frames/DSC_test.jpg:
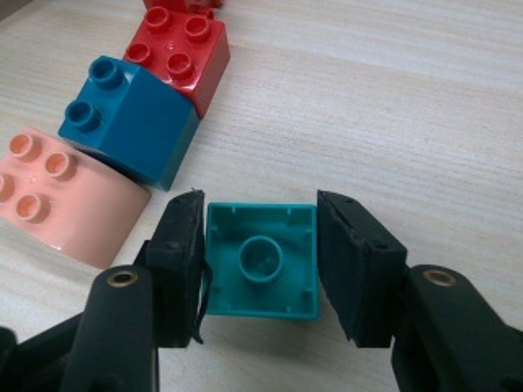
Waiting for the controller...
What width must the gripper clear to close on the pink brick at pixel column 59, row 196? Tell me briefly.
Looks like 3.1 centimeters.
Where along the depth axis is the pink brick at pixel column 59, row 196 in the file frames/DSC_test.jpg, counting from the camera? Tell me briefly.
Estimated at 11.7 centimeters.
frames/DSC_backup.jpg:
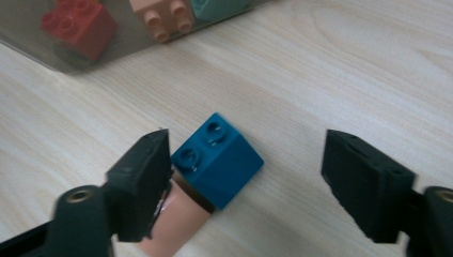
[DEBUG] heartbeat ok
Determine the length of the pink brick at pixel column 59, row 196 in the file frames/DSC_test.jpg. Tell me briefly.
It's about 5.0 centimeters long.
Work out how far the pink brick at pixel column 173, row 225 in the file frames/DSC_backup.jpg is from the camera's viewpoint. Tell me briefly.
Close to 10.8 centimeters.
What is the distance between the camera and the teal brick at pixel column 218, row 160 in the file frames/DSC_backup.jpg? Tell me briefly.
It's 10.4 centimeters away.
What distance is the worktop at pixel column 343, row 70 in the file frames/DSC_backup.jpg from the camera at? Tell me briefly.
Depth: 14.2 centimeters.
